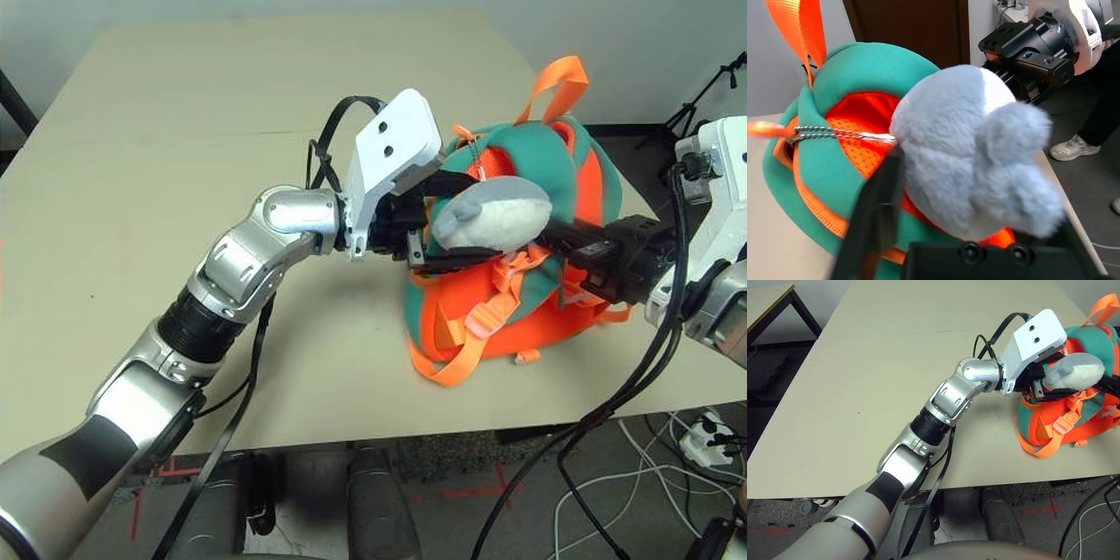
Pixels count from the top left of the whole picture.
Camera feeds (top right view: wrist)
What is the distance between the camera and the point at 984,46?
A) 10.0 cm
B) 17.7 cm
B) 17.7 cm
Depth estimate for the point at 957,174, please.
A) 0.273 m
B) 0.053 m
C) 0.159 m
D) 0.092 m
D) 0.092 m
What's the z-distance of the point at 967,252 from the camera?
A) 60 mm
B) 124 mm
A) 60 mm
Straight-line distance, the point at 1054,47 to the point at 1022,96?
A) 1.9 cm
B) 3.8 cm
B) 3.8 cm
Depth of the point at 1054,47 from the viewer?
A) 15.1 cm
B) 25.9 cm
A) 15.1 cm
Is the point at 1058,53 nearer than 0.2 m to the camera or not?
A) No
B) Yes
B) Yes
